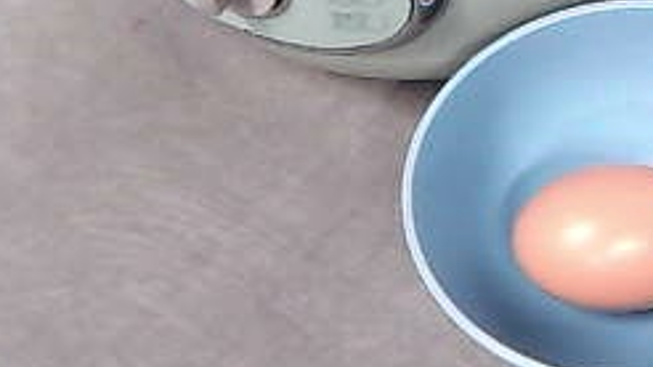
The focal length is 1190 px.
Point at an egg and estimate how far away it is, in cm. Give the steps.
Location: (614, 238)
Edges: (621, 166), (621, 309)
Span in pixels = 309 − 166 = 143 px
Physical span ≈ 4.2 cm
Distance = focal length × physical span / span in pixels = 1190 × 4.2 / 143 = 35.0 cm
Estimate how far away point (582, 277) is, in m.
0.345
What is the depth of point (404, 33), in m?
0.366
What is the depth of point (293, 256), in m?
0.411
